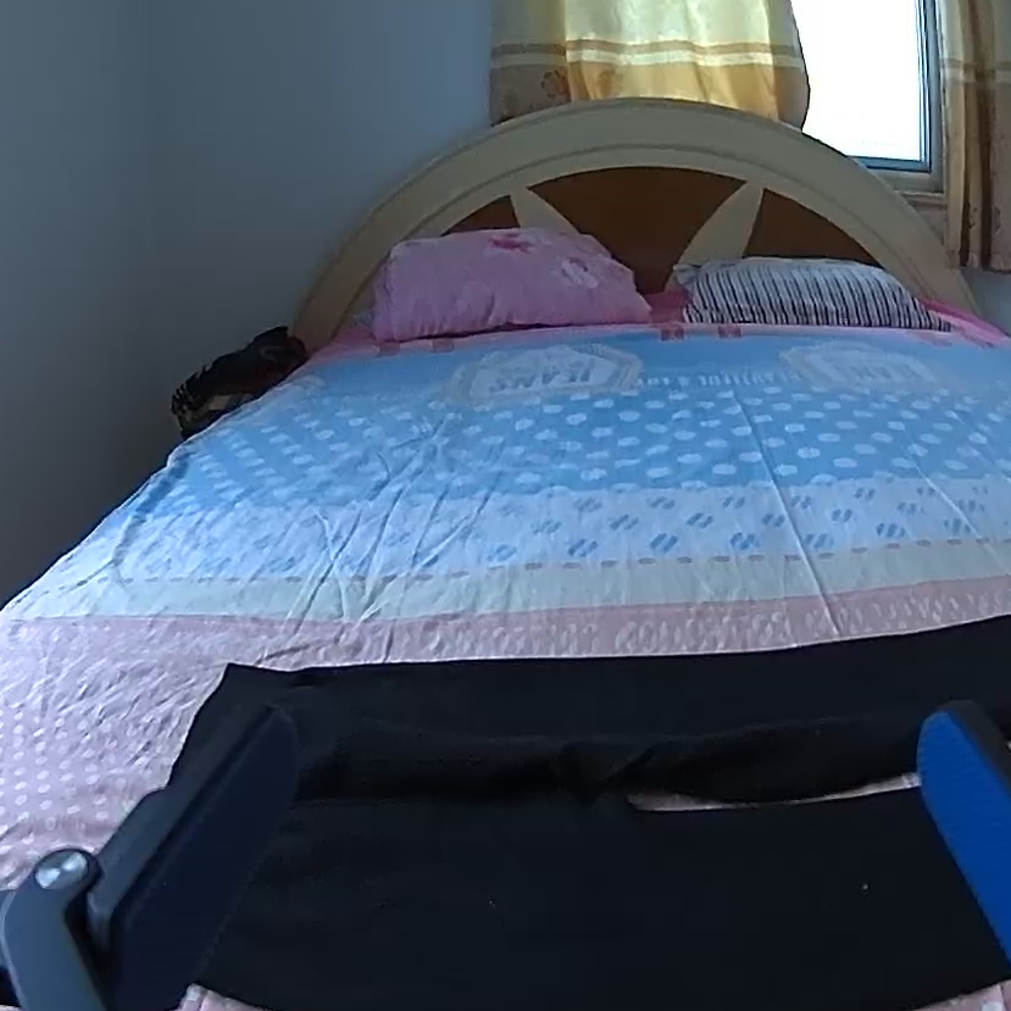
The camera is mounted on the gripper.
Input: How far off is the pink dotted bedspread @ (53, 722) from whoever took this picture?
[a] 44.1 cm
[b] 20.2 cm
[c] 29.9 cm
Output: [a]
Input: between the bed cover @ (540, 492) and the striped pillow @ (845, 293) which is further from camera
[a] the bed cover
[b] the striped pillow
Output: [b]
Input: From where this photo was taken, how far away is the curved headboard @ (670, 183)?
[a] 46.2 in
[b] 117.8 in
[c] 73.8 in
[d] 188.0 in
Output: [c]
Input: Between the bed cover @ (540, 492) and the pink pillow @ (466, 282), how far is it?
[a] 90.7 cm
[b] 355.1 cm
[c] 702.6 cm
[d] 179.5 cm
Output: [a]
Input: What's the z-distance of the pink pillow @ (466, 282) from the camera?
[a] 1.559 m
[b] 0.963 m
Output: [a]
